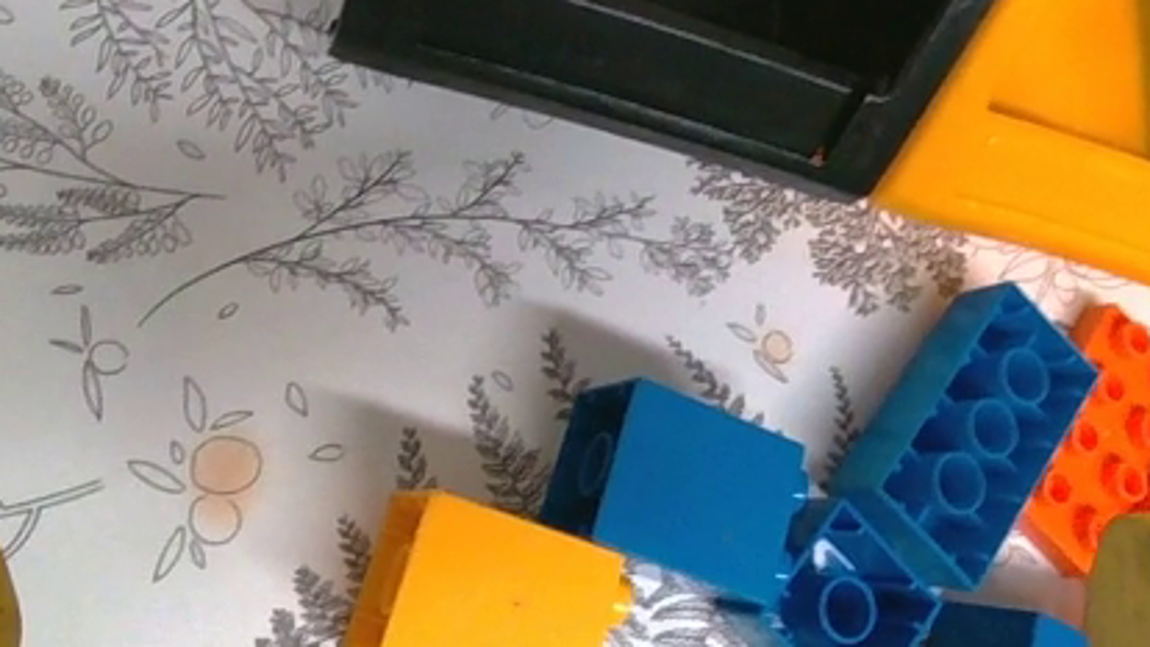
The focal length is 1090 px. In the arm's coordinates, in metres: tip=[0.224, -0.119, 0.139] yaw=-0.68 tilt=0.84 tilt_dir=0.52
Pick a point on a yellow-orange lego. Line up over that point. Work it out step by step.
Yellow-orange lego: pixel (484, 606)
Going straight down, the gripper lands at: (306, 551)
Gap right in the image: about 0.025 m
Gap up in the image: about -0.009 m
Image right, in the arm's axes = (cos(yaw), sin(yaw)) = (cos(-0.68), sin(-0.68)) = (0.778, -0.629)
Image up, in the arm's axes = (-sin(yaw), cos(yaw)) = (0.629, 0.778)
Move = gap right * image right + gap up * image up = 0.025 * (0.778, -0.629) + (-0.009) * (0.629, 0.778) = (0.014, -0.023) m
New position = tip + move = (0.224, -0.119) + (0.014, -0.023) = (0.238, -0.142) m
Length of the move = sqrt(0.014^2 + (-0.023)^2) = 0.027 m
Lined up already (within 0.02 m)? 0.027 >= 0.02, so no
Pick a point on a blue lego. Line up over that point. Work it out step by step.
Blue lego: pixel (943, 473)
Going straight down, the gripper lands at: (306, 551)
Gap right in the image: about 0.137 m
Gap up in the image: about 0.013 m
Image right, in the arm's axes = (cos(yaw), sin(yaw)) = (cos(-0.68), sin(-0.68)) = (0.778, -0.629)
Image up, in the arm's axes = (-sin(yaw), cos(yaw)) = (0.629, 0.778)
Move = gap right * image right + gap up * image up = 0.137 * (0.778, -0.629) + 0.013 * (0.629, 0.778) = (0.115, -0.076) m
New position = tip + move = (0.224, -0.119) + (0.115, -0.076) = (0.339, -0.195) m
Length of the move = sqrt(0.115^2 + (-0.076)^2) = 0.138 m
Lined up already (within 0.02 m)? 0.138 >= 0.02, so no
